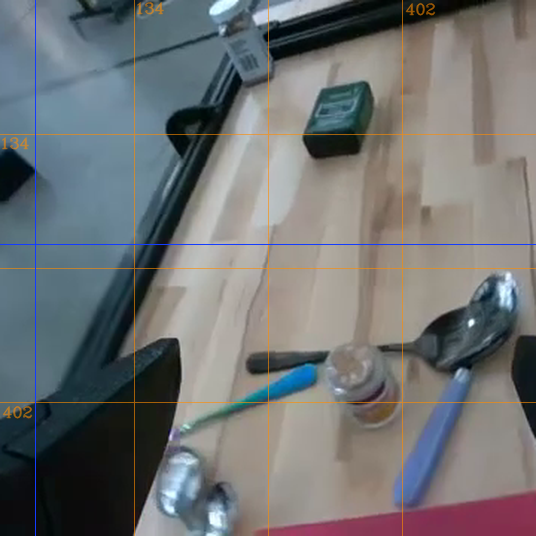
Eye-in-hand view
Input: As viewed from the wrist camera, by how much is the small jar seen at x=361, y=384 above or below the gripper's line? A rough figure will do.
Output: down: 10 cm
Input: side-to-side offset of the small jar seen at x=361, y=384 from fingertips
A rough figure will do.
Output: right: 2 cm
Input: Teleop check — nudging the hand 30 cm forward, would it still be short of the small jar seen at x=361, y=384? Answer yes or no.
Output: no
